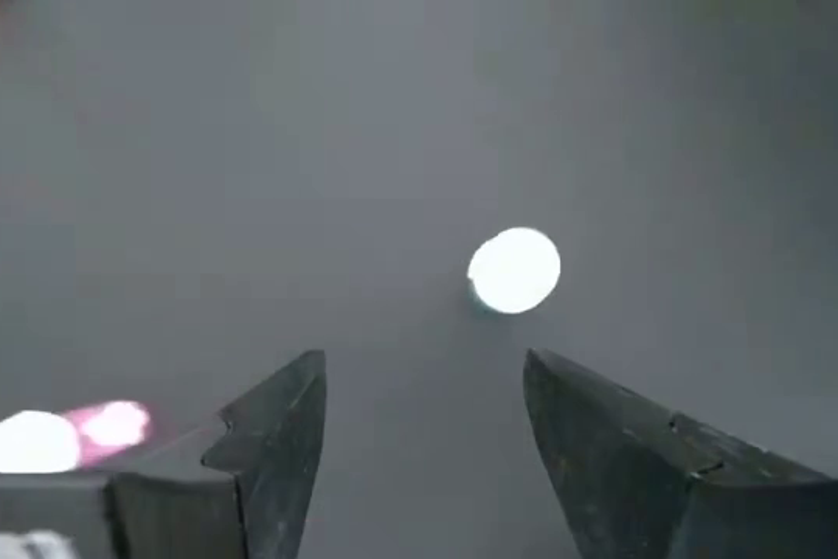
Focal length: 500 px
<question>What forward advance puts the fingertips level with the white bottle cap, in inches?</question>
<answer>2.7 in</answer>
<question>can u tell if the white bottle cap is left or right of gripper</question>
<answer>right</answer>
